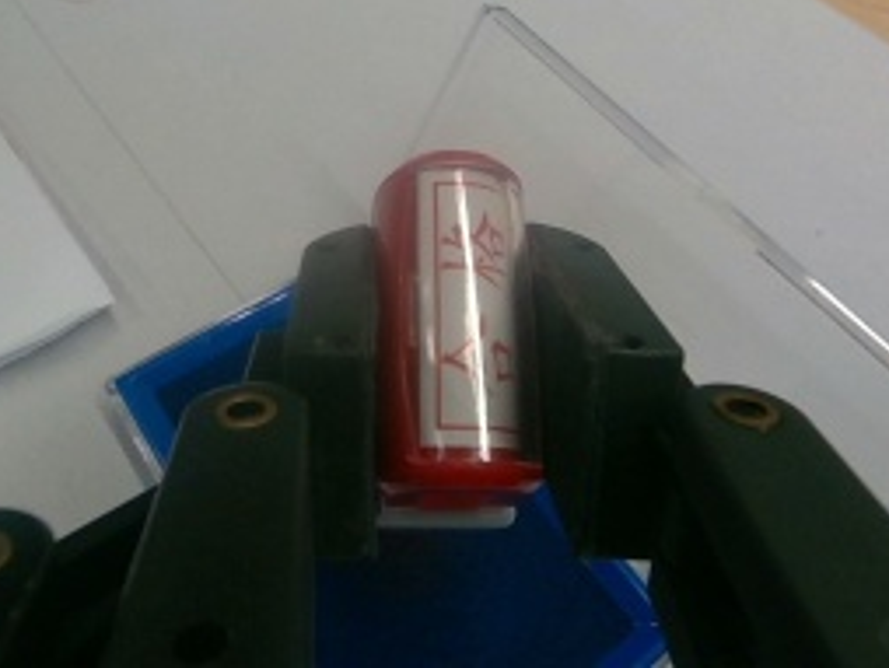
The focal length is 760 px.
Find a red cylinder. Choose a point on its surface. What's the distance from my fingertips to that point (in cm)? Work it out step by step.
Where the fingertips would meet: at (440, 291), depth ≈ 11.2 cm
Red cylinder: at (456, 463), depth ≈ 8.6 cm
Ahead = object depth − fingertip depth = 8.6 − 11.2 = -2.6 cm
Right of the fingertips ≈ 0.0 cm
Down from the fingertips ≈ 1.8 cm
Distance = √(ahead² + right² + down²) = √((-2.6)² + 0.0² + 1.8²) = 3.2 cm
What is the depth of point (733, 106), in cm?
30.6
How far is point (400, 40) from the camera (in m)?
0.31
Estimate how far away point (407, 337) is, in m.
0.09
